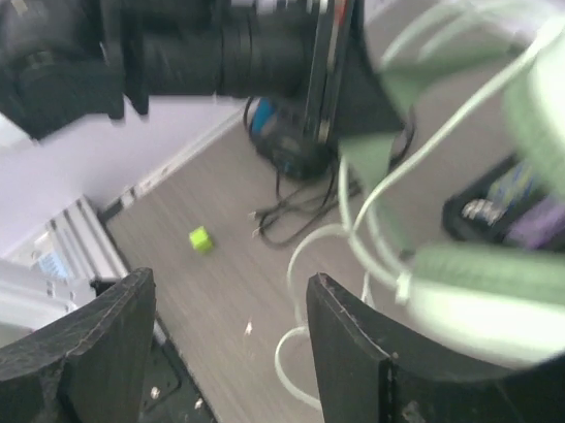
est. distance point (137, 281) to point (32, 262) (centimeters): 74
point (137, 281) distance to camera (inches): 5
